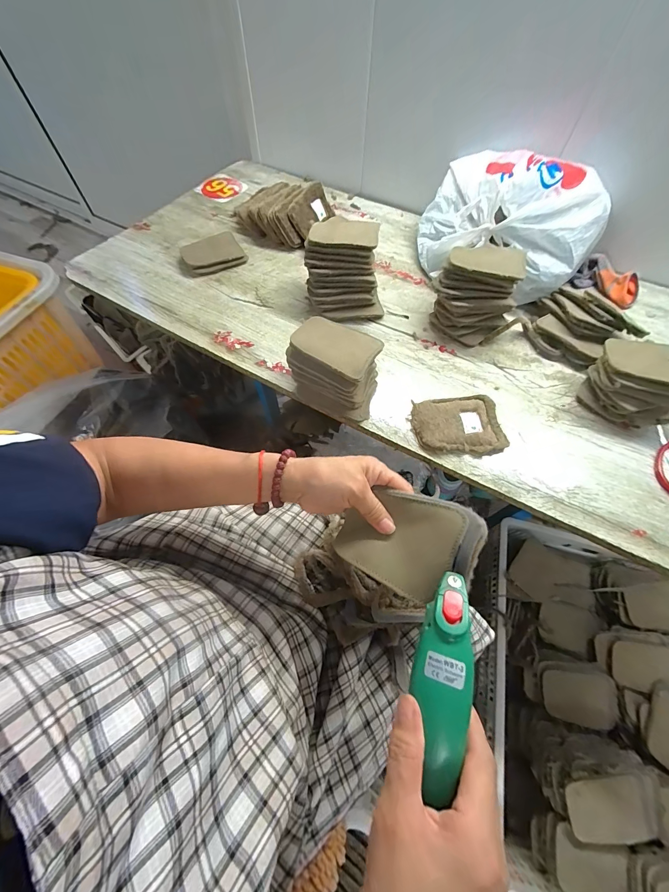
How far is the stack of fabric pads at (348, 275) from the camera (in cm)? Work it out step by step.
Edge pixels: (342, 217), (342, 322)
Actual size ≈ 18.0 cm
Size in the image = 322 - 217 = 105 px
Focal length ≈ 320 px
Distance from the camera = focal length · actual size / size in the image = 320 · 18.0 / 105 = 54.9 cm
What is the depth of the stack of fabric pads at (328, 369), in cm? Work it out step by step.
Edge pixels: (285, 355), (377, 383)
Actual size ≈ 14.0 cm
Size in the image = √((377 - 285)² + (383 - 355)²) = 96 px
Distance from the camera = focal length · actual size / size in the image = 320 · 14.0 / 96 = 46.7 cm
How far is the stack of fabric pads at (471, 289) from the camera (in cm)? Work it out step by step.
Edge pixels: (500, 245), (466, 346)
Actual size ≈ 18.0 cm
Size in the image = √((500 - 466)² + (346 - 245)²) = 107 px
Distance from the camera = focal length · actual size / size in the image = 320 · 18.0 / 107 = 53.8 cm
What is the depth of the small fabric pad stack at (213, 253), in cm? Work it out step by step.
Edge pixels: (182, 265), (242, 247)
Actual size ≈ 12.9 cm
Size in the image = √((242 - 182)² + (265 - 247)²) = 63 px
Distance from the camera = focal length · actual size / size in the image = 320 · 12.9 / 63 = 65.5 cm
